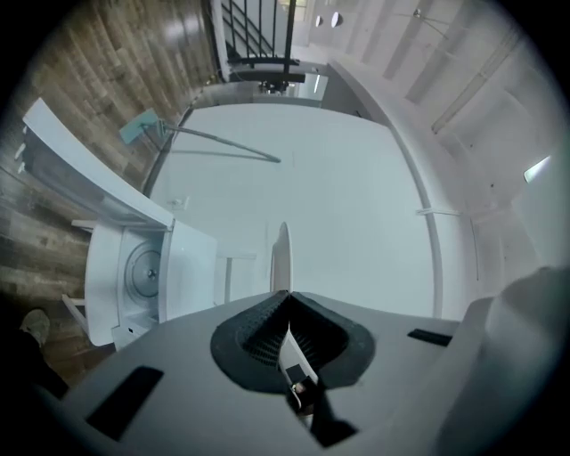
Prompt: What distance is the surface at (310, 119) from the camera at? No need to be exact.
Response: Estimated at 93 cm.

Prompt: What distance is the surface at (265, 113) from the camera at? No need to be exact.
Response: Estimated at 92 cm.

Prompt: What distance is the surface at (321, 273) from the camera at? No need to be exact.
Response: Estimated at 61 cm.

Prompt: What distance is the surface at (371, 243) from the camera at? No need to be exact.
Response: Estimated at 67 cm.

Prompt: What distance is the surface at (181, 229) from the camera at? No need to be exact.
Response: Estimated at 31 cm.

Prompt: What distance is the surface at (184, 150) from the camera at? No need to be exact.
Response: Estimated at 76 cm.

